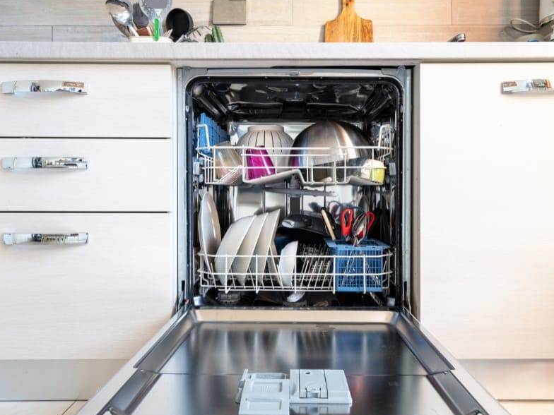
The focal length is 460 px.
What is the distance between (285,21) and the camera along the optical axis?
1561 millimetres

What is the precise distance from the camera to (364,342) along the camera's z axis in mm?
904

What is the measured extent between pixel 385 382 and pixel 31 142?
851 millimetres

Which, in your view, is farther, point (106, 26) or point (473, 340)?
point (106, 26)

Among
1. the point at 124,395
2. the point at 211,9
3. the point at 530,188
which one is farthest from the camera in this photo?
the point at 211,9

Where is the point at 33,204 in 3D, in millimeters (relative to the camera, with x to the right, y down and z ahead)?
(-517, -7, 998)

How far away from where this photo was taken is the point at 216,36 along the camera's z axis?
4.43 feet

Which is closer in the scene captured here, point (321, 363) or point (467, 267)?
point (321, 363)

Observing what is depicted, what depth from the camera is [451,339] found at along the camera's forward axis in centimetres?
99

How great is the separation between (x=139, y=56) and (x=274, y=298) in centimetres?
64

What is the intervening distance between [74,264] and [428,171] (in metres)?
0.78

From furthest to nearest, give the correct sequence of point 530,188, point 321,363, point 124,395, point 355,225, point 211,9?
1. point 211,9
2. point 355,225
3. point 530,188
4. point 321,363
5. point 124,395

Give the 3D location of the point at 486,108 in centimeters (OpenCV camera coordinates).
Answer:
(45, -21, 97)

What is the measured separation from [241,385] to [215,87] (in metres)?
0.75

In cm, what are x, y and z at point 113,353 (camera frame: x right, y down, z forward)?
(-36, 32, 102)

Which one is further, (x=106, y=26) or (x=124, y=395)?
(x=106, y=26)

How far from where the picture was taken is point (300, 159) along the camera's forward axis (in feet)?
3.80

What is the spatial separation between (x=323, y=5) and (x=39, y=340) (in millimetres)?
1294

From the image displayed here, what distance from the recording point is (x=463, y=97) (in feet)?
3.21

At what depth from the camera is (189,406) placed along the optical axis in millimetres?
652

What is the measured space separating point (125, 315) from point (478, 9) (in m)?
1.45

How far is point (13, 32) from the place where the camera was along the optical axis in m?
1.59

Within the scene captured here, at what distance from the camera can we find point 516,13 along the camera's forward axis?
1539 millimetres
